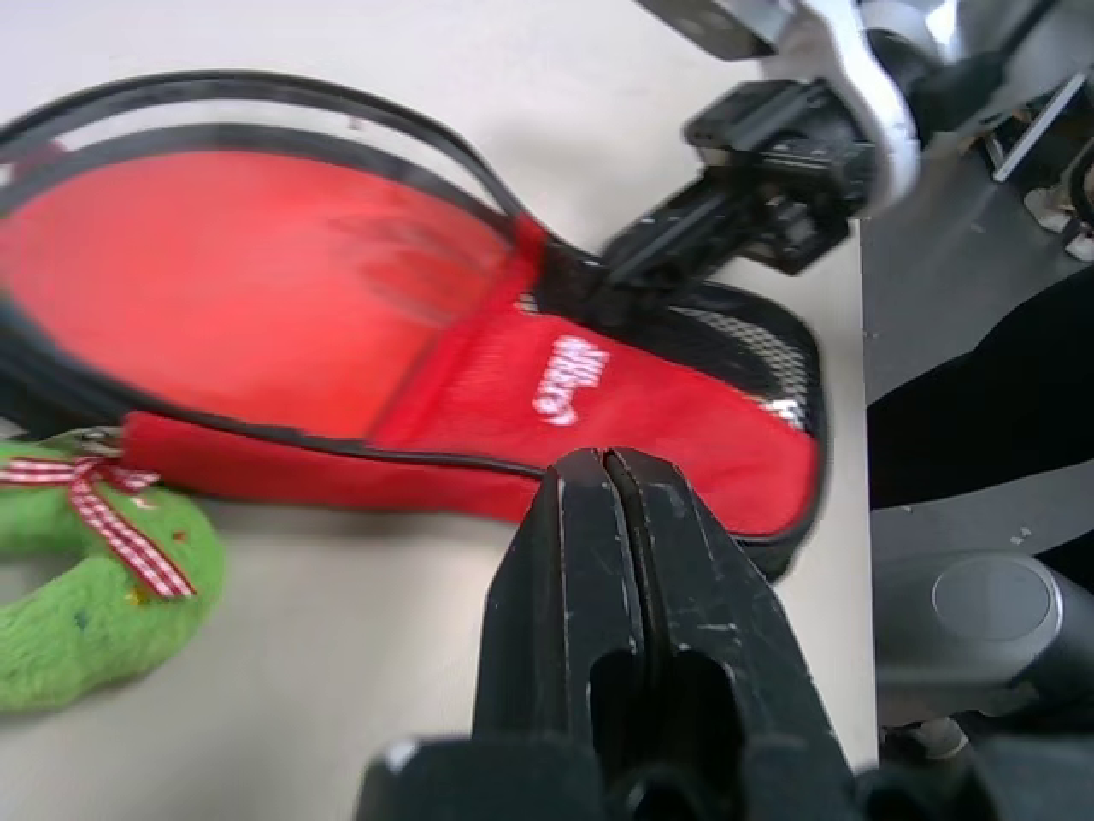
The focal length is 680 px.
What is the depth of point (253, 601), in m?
0.169
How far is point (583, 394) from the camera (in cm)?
22.0
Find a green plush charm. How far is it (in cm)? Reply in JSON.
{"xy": [123, 611], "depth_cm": 14.3}
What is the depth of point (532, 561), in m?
0.069
